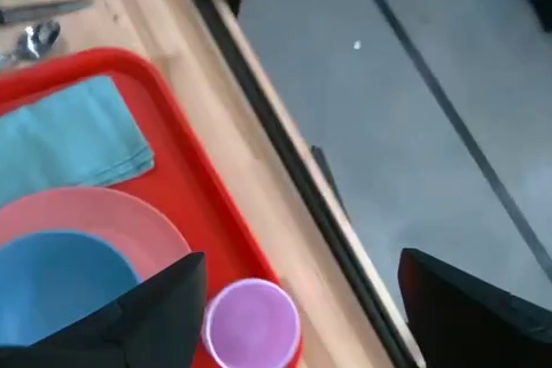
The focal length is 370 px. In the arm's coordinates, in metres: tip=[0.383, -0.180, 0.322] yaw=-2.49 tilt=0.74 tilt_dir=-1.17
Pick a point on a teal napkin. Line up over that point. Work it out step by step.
Teal napkin: at (68, 141)
Where the gripper would land: (217, 314)
Gap right in the picture ~ -0.173 m
Gap up in the picture ~ 0.186 m
Picture right, in the arm's axes = (cos(yaw), sin(yaw)) = (cos(-2.49), sin(-2.49)) = (-0.795, -0.606)
Picture up, in the arm's axes = (-sin(yaw), cos(yaw)) = (0.606, -0.795)
Move = gap right * picture right + gap up * picture up = -0.173 * (-0.795, -0.606) + 0.186 * (0.606, -0.795) = (0.250, -0.043) m
Target = tip + move = (0.383, -0.180) + (0.250, -0.043) = (0.633, -0.223) m
Distance to move = sqrt(0.250**2 + (-0.043)**2) = 0.254 m
Lined up already (within 0.02 m)? 0.254 >= 0.02, so no
